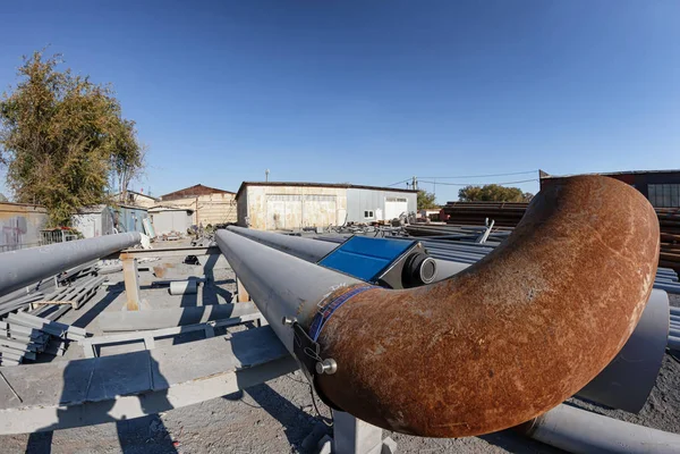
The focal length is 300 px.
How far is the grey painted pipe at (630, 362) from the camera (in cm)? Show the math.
Edges: (664, 290), (583, 400)
Real size: about 37.9 cm
Apparent size = sqrt((664 - 583)^2 + (400 - 290)^2) = 137 px
Distance = focal length * real size / apparent size = 300 * 37.9 / 137 = 83.0 cm
